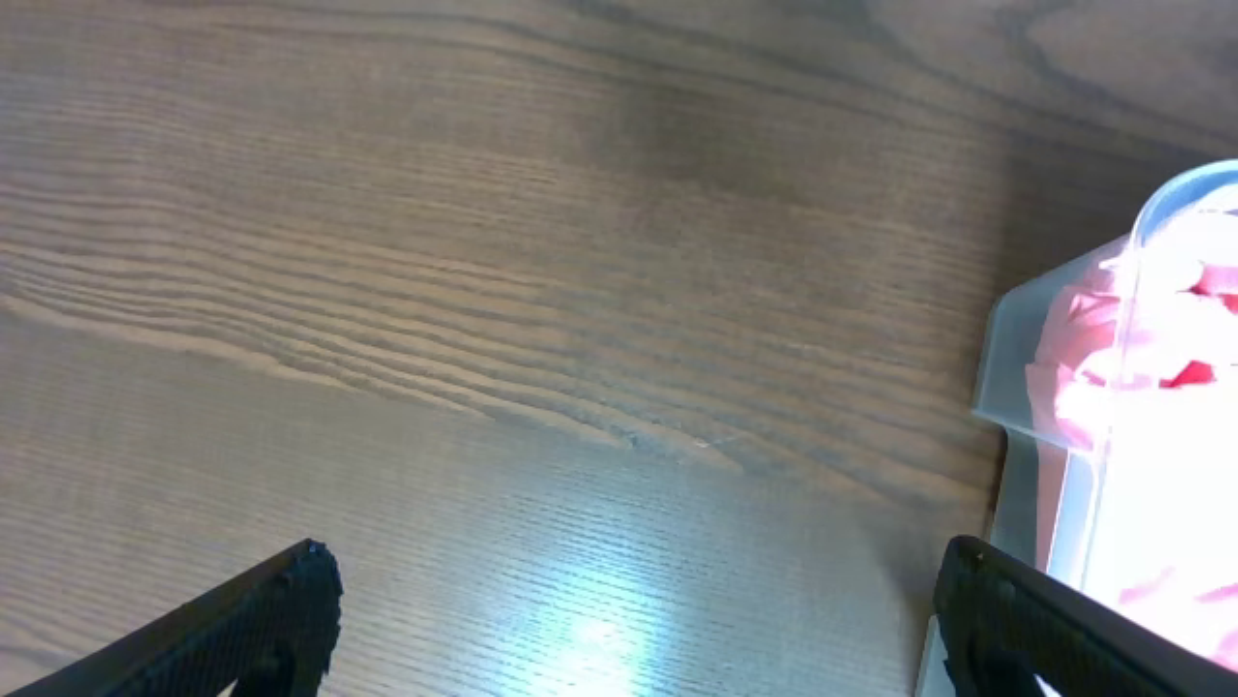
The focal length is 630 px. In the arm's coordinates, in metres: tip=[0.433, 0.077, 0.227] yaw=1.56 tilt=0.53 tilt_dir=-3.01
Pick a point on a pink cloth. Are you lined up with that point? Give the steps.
Pink cloth: at (1146, 399)
Going straight down, the gripper lands at: (655, 444)
Offset right in the image ≈ 0.168 m
Offset up in the image ≈ 0.026 m
Image right, in the arm's axes = (cos(yaw), sin(yaw)) = (cos(1.56), sin(1.56)) = (0.011, 1.000)
Image up, in the arm's axes = (-sin(yaw), cos(yaw)) = (-1.000, 0.011)
Move = offset right × image right + offset up × image up = 0.168 × (0.011, 1.000) + 0.026 × (-1.000, 0.011) = (-0.024, 0.168) m
Goal = tip + move = (0.433, 0.077) + (-0.024, 0.168) = (0.409, 0.245) m
Length of the move = √((-0.024)² + 0.168²) = 0.170 m
Lined up (within 0.02 m)? 0.170 ≥ 0.02, so no
